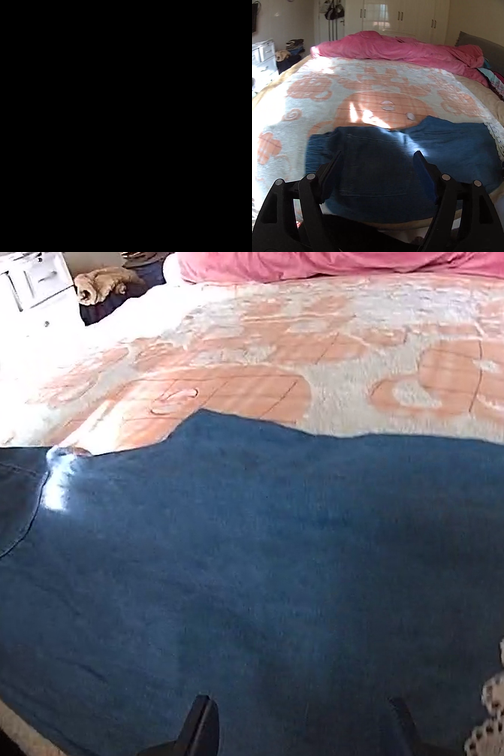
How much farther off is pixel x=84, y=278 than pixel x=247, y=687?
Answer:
By about 1.595 metres.
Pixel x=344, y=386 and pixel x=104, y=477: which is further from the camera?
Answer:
pixel x=344, y=386
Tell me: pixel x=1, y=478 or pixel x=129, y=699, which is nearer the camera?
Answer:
Pixel x=129, y=699 is nearer.
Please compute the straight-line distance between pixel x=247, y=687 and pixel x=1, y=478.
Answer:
I'd say 0.302 metres.
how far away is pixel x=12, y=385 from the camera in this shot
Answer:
Pixel x=12, y=385 sits about 0.803 metres away.
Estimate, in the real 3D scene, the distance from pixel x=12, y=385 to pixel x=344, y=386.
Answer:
About 0.715 metres.
